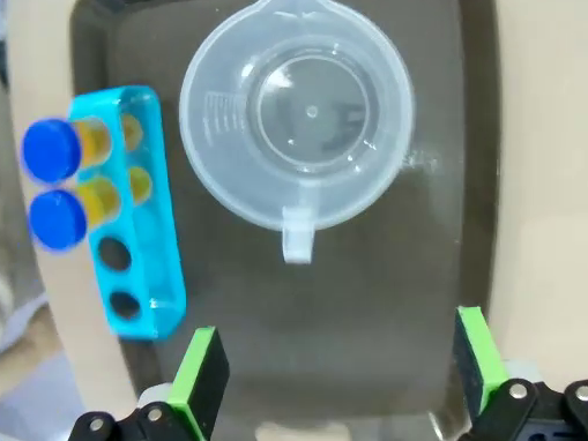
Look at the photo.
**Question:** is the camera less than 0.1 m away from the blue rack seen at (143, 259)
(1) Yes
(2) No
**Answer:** (2) No

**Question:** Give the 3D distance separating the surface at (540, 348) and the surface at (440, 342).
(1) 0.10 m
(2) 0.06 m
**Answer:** (1) 0.10 m

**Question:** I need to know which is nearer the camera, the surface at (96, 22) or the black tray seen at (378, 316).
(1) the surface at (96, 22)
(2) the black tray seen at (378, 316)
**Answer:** (1) the surface at (96, 22)

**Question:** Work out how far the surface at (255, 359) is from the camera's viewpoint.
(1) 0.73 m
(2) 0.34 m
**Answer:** (2) 0.34 m

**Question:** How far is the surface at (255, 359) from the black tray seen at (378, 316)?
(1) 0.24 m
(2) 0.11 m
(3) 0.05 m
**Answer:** (2) 0.11 m

